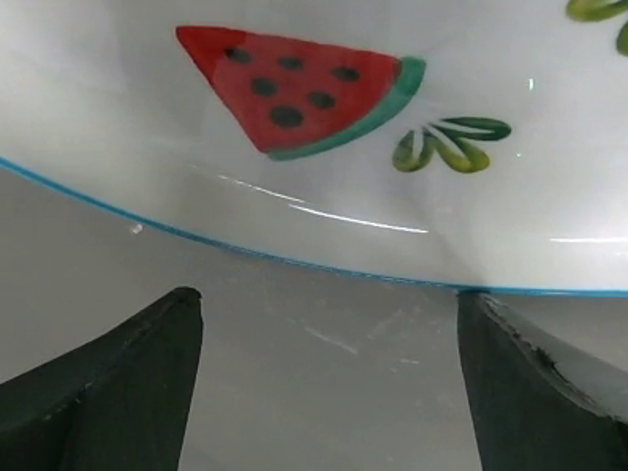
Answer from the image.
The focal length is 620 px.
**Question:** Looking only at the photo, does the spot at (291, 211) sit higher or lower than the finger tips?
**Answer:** The spot at (291, 211) is higher in the photo.

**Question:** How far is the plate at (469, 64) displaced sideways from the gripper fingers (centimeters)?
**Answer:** 2.3 centimeters to the right, roughly.

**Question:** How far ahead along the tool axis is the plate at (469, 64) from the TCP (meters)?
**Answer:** Approximately 0.005 meters.

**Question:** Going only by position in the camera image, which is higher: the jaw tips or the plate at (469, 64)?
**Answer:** In the camera image, the plate at (469, 64) appears higher than the jaw tips.

